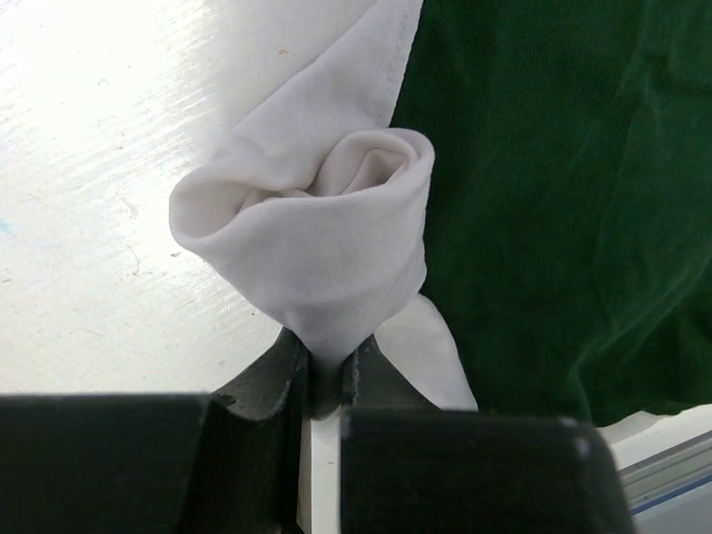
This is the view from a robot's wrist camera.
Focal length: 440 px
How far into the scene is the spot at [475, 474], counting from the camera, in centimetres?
3.0 centimetres

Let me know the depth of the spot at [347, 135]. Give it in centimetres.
13.0 centimetres

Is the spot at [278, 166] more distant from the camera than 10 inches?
no

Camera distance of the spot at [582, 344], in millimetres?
200 millimetres

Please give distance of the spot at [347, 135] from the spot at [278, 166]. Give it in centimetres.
2.3 centimetres

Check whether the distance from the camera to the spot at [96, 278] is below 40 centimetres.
yes

